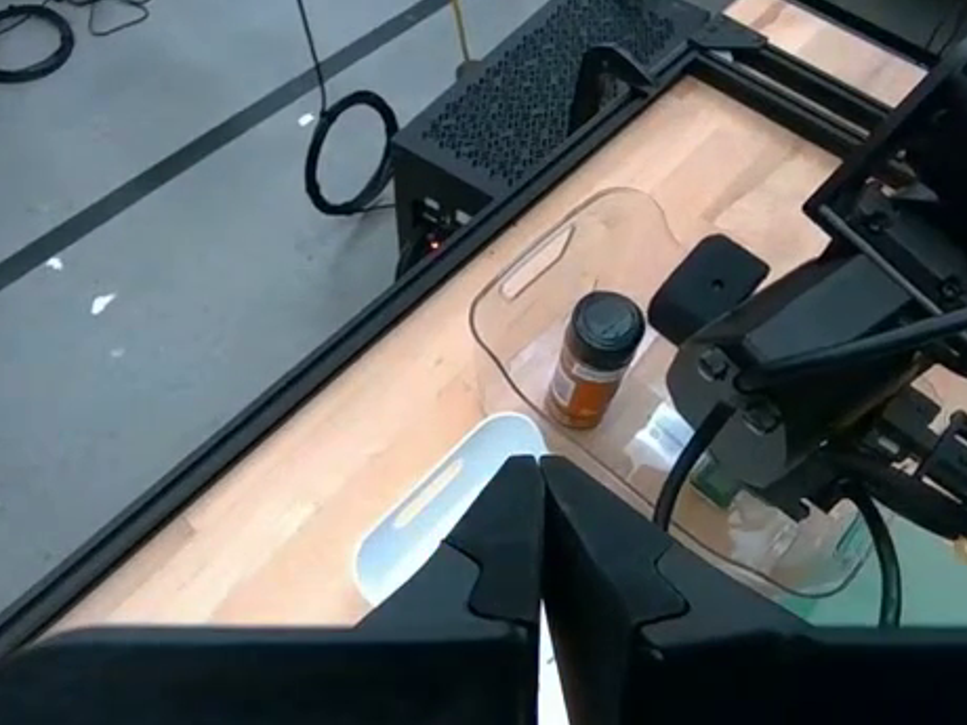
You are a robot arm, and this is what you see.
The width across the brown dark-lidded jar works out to 0.04 m.
